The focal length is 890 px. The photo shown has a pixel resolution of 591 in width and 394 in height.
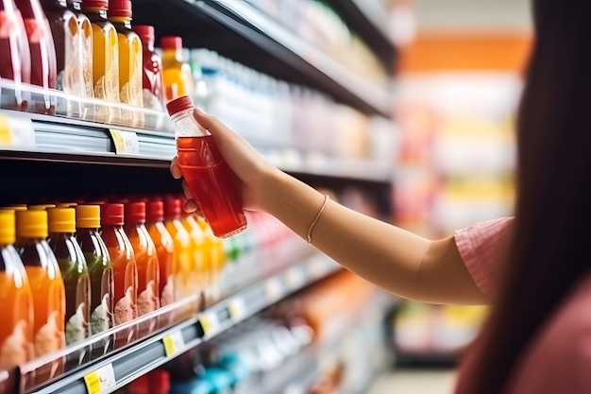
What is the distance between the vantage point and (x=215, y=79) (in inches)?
95.6

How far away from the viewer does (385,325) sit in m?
6.18

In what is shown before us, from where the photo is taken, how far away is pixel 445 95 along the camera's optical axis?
6410mm

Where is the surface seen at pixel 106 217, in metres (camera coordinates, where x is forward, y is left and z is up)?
(1.77, 0.37, -0.04)

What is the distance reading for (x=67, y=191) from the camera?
7.39 feet

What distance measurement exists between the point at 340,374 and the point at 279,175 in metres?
2.76

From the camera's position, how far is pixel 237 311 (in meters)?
2.47

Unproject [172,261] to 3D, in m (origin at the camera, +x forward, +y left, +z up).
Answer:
(2.03, 0.28, -0.15)

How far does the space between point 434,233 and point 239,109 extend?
397cm

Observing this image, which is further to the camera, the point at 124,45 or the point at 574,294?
the point at 124,45

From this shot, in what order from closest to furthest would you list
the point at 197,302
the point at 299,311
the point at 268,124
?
the point at 197,302 < the point at 268,124 < the point at 299,311

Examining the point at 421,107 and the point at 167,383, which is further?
the point at 421,107

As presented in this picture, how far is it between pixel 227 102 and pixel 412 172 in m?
3.99

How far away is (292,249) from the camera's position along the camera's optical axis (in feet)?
11.2

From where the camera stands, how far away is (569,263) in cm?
100

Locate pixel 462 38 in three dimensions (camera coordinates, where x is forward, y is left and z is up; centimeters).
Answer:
(636, -119, 113)

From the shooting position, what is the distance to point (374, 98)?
5281 mm

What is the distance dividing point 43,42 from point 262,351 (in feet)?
6.21

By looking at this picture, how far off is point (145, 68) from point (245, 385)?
1265mm

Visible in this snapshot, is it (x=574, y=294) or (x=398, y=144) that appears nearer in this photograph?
(x=574, y=294)

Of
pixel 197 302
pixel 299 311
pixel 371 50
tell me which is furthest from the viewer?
pixel 371 50

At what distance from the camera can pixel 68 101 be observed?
1542 mm
